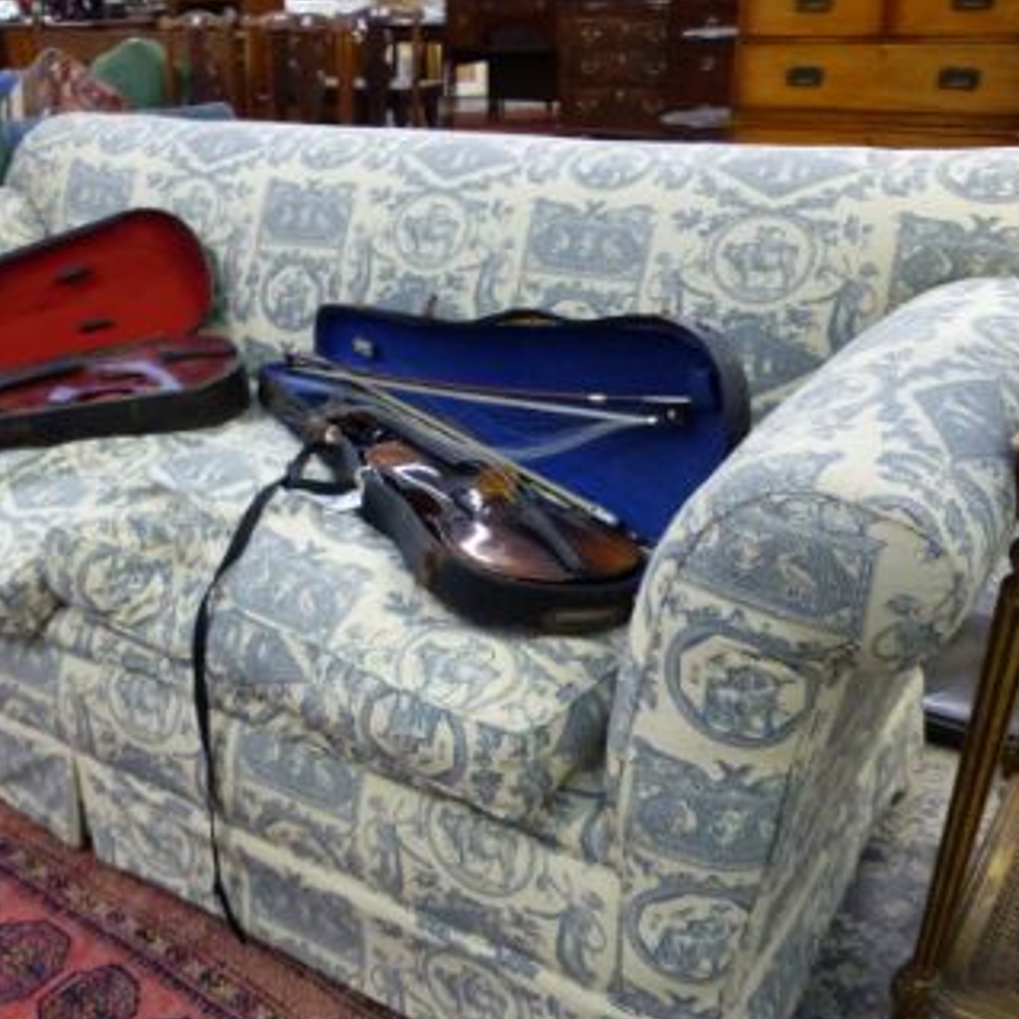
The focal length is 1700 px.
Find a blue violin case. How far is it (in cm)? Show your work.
Pixel: (515, 445)
Edges: (260, 394), (707, 471)
Size in pixels = sqrt((707 - 260)**2 + (471 - 394)**2) = 454 px
Real size ~ 61.0 cm
Depth = focal length * real size / size in pixels = 1700 * 61.0 / 454 = 228.4 cm
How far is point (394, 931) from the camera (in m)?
2.144
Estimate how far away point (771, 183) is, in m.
2.316
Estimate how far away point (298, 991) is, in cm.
226.5
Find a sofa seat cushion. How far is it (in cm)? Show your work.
Pixel: (333, 627)
Edges: (52, 531), (595, 761)
Size in pixels = sqrt((595 - 52)**2 + (761 - 531)**2) = 590 px
Real size ~ 72.5 cm
Depth = focal length * real size / size in pixels = 1700 * 72.5 / 590 = 208.9 cm
